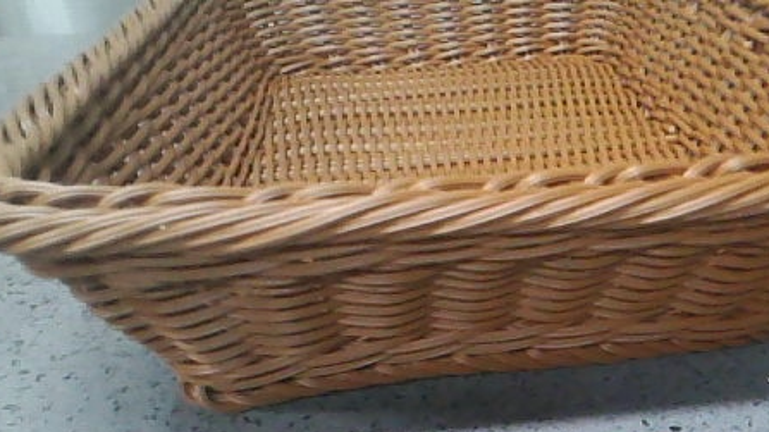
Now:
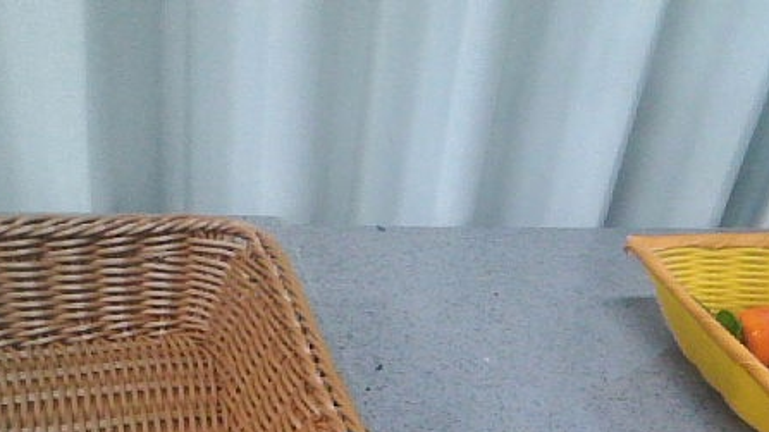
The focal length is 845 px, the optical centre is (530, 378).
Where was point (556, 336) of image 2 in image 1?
out of view
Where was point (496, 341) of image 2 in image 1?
out of view
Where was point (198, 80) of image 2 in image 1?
out of view
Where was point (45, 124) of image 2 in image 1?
out of view
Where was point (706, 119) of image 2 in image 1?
out of view
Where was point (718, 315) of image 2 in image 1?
out of view
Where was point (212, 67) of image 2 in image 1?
out of view
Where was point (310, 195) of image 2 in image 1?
out of view
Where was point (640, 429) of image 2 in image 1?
out of view
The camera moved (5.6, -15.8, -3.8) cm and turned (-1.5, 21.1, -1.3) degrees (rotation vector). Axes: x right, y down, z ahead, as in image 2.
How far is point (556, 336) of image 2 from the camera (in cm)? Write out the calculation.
In image 1: out of view, so can't triangulate
Depth by eye ~ 58.0 cm
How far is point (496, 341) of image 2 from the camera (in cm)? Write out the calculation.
In image 1: out of view, so can't triangulate
Depth by eye ~ 56.0 cm
